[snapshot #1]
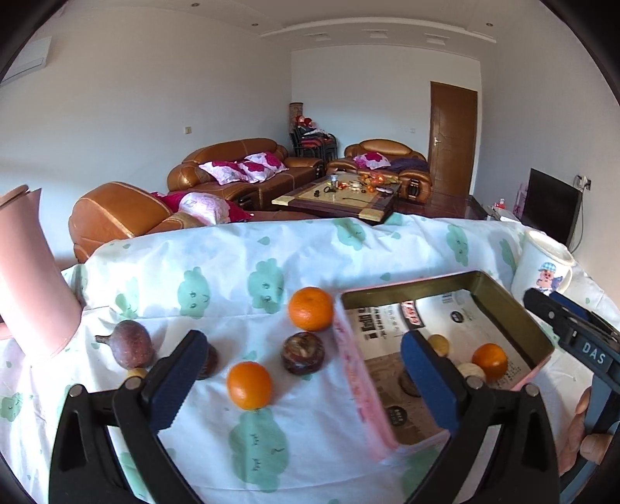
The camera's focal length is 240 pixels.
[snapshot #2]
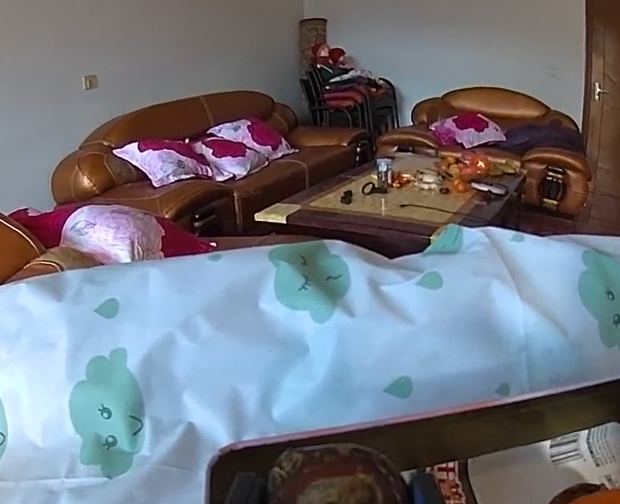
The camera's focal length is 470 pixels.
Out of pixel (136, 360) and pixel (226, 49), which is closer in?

pixel (136, 360)

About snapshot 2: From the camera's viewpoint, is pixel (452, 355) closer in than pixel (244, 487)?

no

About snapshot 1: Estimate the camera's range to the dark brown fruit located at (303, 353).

188 mm

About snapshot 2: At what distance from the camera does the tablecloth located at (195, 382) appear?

218 mm

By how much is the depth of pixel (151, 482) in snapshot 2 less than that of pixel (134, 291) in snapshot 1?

66 mm

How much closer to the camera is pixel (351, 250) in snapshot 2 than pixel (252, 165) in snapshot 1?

2240 mm

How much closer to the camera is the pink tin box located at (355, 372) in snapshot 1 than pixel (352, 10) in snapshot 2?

3955 mm

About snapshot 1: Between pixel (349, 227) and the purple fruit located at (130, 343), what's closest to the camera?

the purple fruit located at (130, 343)

